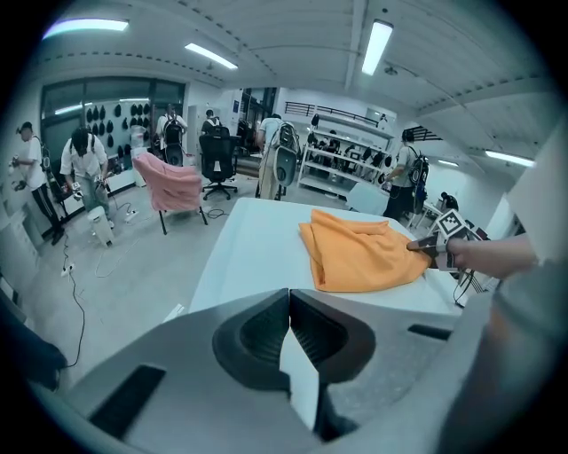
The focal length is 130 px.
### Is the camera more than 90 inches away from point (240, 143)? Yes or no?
yes

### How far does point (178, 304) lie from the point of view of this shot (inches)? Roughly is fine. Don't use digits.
twenty-nine inches

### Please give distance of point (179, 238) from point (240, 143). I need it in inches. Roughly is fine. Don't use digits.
two hundred four inches

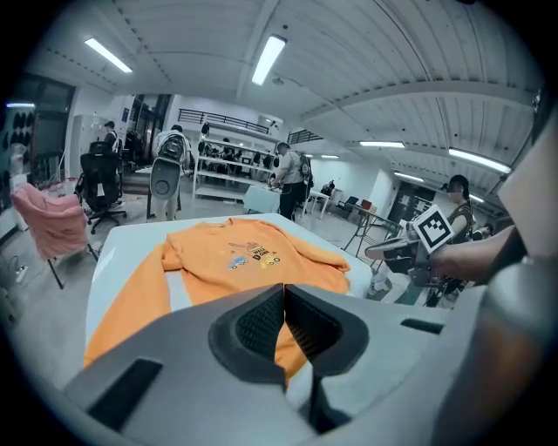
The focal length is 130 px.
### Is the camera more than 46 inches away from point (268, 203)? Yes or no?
yes

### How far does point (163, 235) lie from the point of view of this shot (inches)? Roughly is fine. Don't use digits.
thirteen inches

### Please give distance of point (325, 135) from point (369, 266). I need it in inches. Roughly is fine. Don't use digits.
one hundred eighty-five inches

